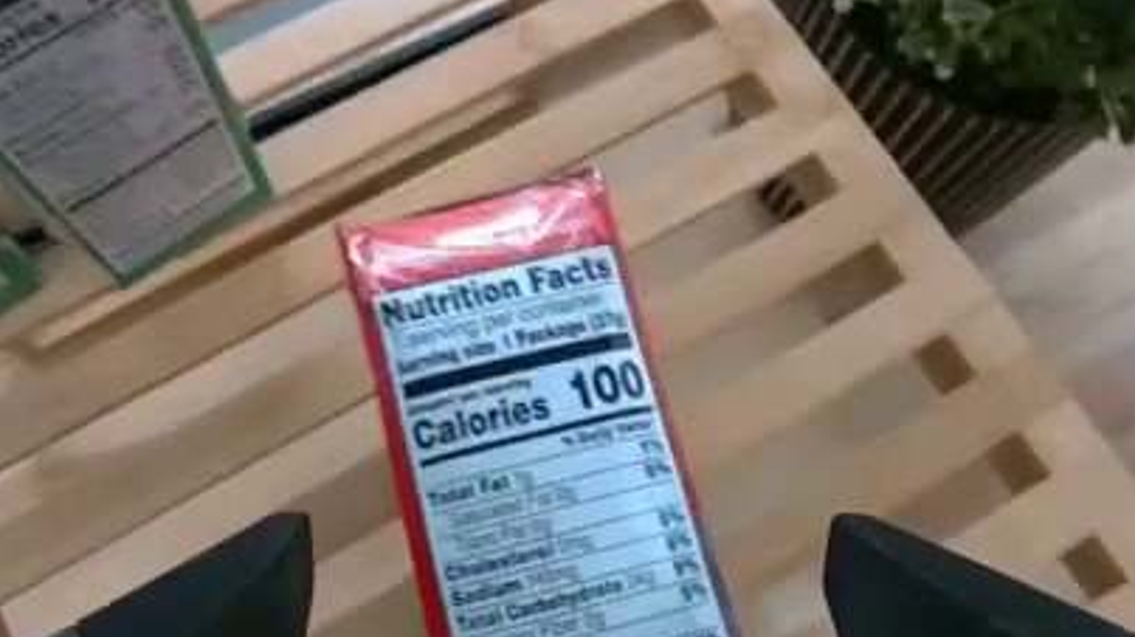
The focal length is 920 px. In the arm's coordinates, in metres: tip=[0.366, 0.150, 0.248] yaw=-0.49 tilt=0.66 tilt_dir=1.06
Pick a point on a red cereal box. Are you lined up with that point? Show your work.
Red cereal box: pixel (573, 548)
Going straight down, the gripper lands at: (570, 576)
Error right in the image ≈ 0.001 m
Error up in the image ≈ 0.004 m
Image right, in the arm's axes = (cos(yaw), sin(yaw)) = (cos(-0.49), sin(-0.49)) = (0.882, -0.471)
Image up, in the arm's axes = (-sin(yaw), cos(yaw)) = (0.471, 0.882)
Move = error right × image right + error up × image up = 0.001 × (0.882, -0.471) + 0.004 × (0.471, 0.882) = (0.003, 0.003) m
Goal = tip + move = (0.366, 0.150) + (0.003, 0.003) = (0.369, 0.153) m
Length of the move = √(0.003² + 0.003²) = 0.004 m
Lined up (within 0.02 m)? 0.004 < 0.02, so yes
